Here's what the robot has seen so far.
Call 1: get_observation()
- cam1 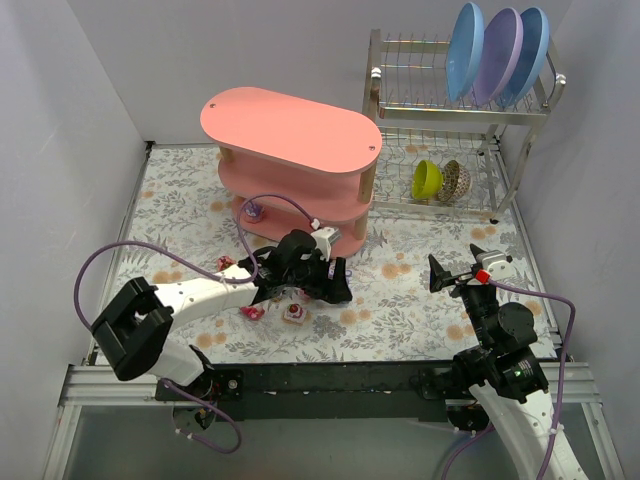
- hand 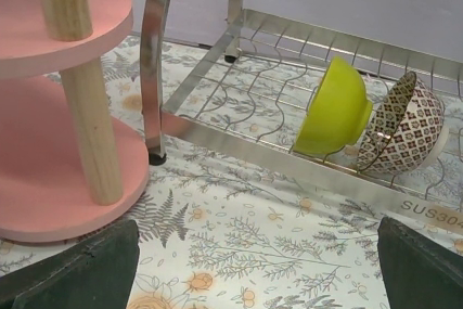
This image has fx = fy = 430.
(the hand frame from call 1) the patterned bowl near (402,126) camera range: 39.9 cm
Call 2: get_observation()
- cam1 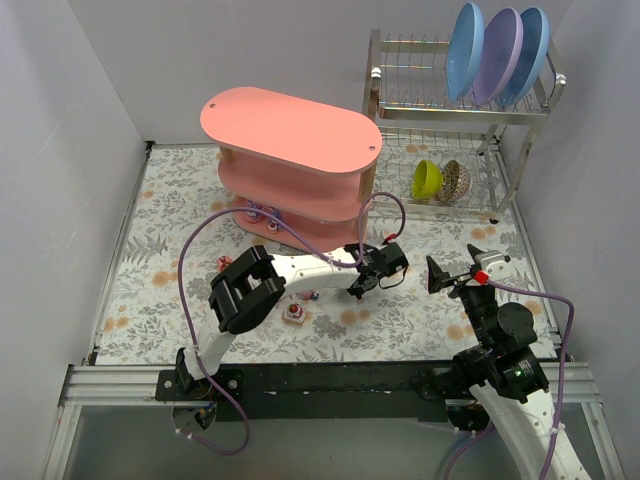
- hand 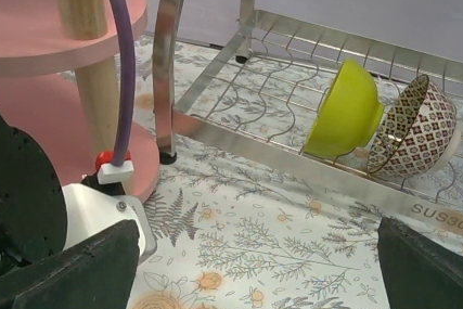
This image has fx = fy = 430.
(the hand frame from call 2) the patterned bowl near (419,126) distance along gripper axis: 20.8 cm
